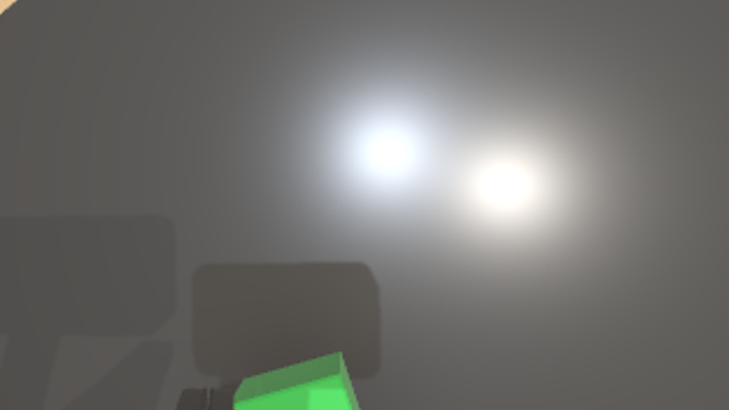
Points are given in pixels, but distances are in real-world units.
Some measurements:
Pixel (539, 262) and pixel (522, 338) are 28 millimeters apart.
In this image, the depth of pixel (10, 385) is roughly 213 millimeters.
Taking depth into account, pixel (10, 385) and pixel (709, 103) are 289 millimeters apart.
